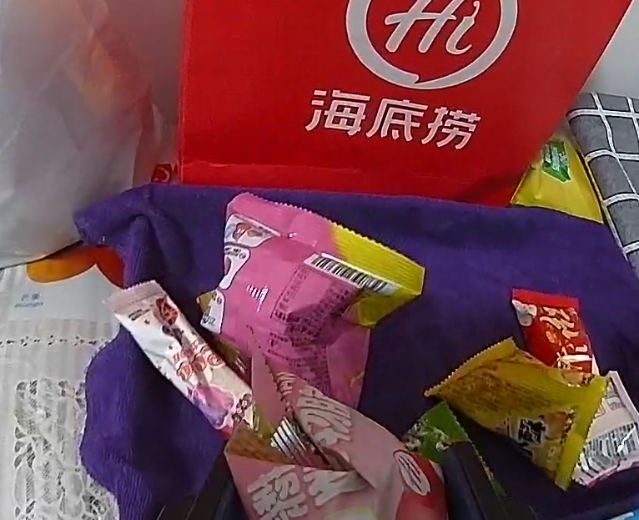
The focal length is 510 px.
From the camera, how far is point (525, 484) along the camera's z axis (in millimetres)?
234

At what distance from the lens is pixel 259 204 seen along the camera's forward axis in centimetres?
24.9

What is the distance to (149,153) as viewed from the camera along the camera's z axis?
297 millimetres

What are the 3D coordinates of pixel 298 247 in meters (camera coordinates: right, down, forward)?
(-0.009, -0.005, 0.218)

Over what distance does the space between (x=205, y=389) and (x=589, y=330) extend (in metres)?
0.254

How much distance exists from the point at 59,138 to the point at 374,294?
0.531 feet

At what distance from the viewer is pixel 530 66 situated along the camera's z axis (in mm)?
247

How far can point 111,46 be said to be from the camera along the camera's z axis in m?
0.237

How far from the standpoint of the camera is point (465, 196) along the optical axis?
32.3 centimetres

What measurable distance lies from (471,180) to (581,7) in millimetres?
132

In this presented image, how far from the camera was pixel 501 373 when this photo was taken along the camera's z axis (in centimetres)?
23.9

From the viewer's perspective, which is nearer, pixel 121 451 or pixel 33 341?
pixel 121 451

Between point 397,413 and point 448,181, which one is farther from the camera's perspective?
point 448,181

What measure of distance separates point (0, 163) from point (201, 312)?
0.127 metres

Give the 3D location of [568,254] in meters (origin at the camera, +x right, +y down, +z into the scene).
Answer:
(0.178, -0.007, 0.338)

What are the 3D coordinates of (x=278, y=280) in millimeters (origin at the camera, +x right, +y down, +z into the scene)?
(-17, 8, 208)

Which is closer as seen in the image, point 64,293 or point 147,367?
point 147,367

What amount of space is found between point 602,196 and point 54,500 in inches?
15.81

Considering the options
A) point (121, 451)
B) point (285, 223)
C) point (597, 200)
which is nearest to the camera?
point (121, 451)

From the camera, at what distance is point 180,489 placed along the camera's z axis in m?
0.191

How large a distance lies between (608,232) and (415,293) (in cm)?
22.8

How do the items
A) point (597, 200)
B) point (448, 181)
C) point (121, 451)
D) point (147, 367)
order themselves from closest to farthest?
point (121, 451)
point (147, 367)
point (448, 181)
point (597, 200)

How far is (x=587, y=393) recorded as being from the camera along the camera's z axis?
209 millimetres
